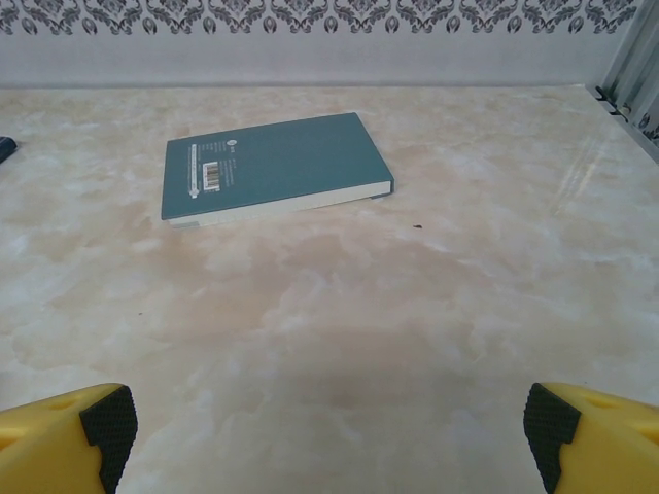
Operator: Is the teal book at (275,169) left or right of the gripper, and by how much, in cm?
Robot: My estimate is 3.7 cm left.
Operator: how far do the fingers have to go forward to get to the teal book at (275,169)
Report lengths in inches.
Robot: About 8.1 in along the axis.
